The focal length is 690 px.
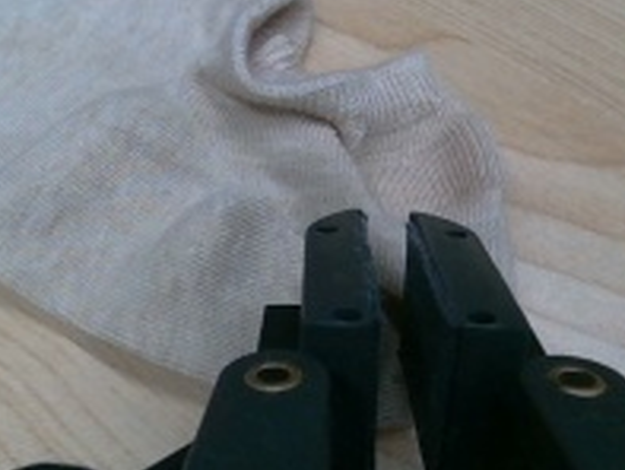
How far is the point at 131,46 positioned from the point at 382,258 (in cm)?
6.5

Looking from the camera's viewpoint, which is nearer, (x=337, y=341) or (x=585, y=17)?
(x=337, y=341)

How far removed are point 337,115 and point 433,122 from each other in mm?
17

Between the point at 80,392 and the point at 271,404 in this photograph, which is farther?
the point at 80,392

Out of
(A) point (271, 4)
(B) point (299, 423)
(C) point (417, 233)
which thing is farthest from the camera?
(A) point (271, 4)

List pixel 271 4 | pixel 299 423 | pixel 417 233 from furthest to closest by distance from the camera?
pixel 271 4 → pixel 417 233 → pixel 299 423

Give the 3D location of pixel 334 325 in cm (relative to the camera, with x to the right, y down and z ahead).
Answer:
(0.2, 1.0, 7.5)

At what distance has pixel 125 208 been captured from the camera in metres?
0.106

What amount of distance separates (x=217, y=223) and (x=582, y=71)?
89 millimetres

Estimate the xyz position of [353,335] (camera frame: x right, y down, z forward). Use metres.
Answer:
(0.005, 0.011, 0.075)

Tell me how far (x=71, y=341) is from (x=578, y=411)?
80mm

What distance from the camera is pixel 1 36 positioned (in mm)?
128

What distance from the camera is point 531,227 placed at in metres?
0.125

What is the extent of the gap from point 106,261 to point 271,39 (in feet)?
0.193

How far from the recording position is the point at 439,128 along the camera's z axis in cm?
11.9

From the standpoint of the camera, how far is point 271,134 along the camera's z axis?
0.116m

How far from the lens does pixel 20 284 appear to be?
0.368ft

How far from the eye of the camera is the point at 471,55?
0.480ft

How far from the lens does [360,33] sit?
14.7cm

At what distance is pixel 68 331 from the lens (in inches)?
4.45

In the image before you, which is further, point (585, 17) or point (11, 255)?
point (585, 17)

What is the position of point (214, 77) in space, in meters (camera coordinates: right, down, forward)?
(-0.017, -0.027, 0.121)

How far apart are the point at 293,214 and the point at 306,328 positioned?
0.036 metres
